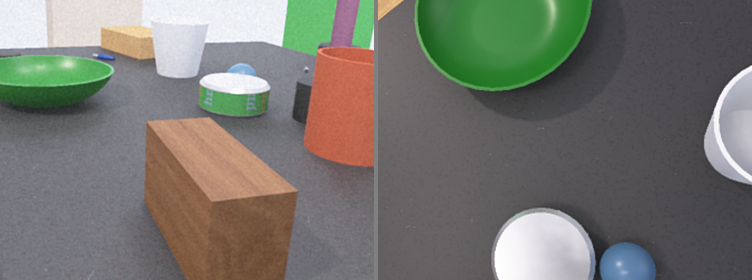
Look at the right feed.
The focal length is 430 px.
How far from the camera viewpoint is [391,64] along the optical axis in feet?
1.388

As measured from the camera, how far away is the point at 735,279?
375 mm

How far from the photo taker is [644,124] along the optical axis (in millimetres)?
400

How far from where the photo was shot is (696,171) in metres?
0.391

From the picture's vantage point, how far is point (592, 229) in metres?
0.386

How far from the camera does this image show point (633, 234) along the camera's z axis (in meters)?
0.384

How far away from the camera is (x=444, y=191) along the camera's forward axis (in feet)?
1.304

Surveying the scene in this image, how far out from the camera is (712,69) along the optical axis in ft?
1.334
